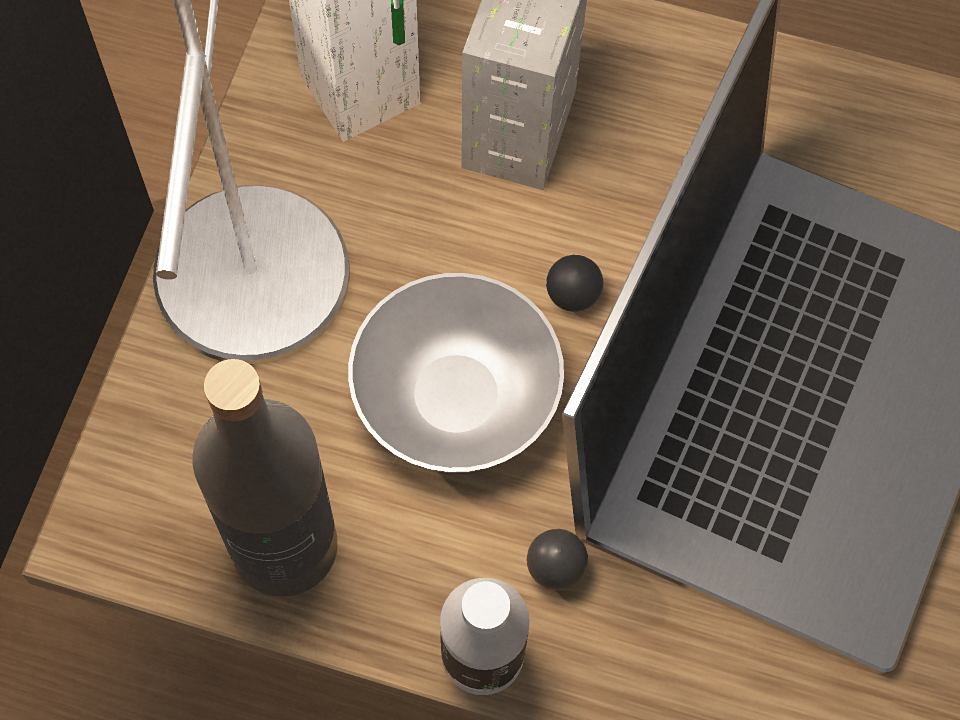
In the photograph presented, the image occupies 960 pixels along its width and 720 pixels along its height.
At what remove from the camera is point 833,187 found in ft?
4.207

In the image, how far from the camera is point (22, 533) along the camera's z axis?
1.901m

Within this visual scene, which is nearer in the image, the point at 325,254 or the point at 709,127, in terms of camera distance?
the point at 709,127

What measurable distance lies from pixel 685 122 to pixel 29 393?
0.861 metres

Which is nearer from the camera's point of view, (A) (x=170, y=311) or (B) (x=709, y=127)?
(B) (x=709, y=127)

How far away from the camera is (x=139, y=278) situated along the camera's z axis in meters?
2.030

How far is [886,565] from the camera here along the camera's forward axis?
1164 millimetres

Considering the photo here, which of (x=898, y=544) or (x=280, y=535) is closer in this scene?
(x=280, y=535)

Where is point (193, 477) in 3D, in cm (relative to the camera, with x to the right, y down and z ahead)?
(-20.7, 8.5, 119.5)

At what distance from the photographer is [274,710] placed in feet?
5.992

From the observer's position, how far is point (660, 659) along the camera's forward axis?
1.148 m

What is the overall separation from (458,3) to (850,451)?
48.6 centimetres

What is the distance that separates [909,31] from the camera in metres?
2.187

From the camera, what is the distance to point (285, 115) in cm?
131.5

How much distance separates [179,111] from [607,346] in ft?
0.945

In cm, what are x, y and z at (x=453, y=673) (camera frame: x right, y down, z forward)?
(-1.8, 21.0, 111.1)

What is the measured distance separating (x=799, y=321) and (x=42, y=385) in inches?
37.67
